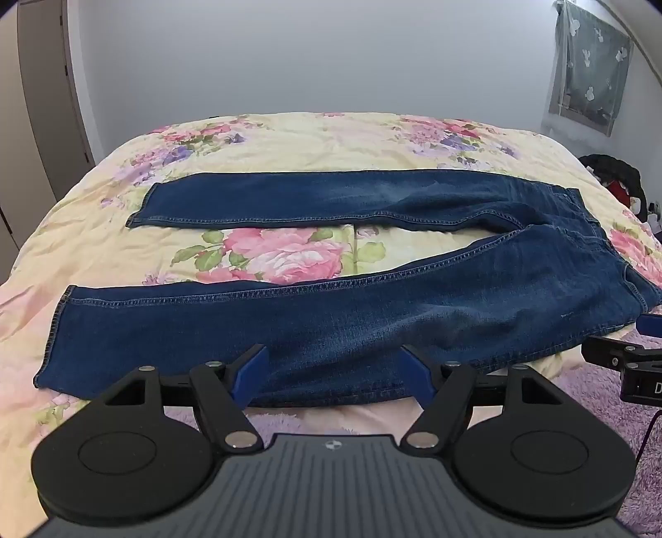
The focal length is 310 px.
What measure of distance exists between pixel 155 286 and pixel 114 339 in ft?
0.305

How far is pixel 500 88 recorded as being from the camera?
1.655 m

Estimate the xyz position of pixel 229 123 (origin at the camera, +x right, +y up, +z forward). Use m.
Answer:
(-0.365, 0.543, 0.960)

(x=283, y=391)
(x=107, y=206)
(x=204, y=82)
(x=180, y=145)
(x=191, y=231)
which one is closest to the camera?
(x=283, y=391)

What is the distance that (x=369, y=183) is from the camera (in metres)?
0.591

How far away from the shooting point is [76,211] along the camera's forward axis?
20.59 inches

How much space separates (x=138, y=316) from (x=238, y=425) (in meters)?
0.342

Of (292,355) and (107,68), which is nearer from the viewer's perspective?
(292,355)

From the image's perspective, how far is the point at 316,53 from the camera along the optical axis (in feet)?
5.362

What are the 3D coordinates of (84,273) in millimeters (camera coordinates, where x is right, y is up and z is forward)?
(-417, 5, 396)

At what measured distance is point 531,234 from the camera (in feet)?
1.402

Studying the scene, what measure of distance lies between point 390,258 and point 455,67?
194.1 cm

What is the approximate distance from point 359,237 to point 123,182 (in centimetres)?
61.4

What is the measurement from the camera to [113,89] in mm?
1764

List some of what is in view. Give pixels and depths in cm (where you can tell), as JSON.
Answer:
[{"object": "wardrobe", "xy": [37, 103]}, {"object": "floral bedspread", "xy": [289, 140], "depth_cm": 77.7}]

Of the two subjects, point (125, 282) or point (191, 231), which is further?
point (191, 231)

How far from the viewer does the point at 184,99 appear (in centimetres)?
188.2

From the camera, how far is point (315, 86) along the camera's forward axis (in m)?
1.793
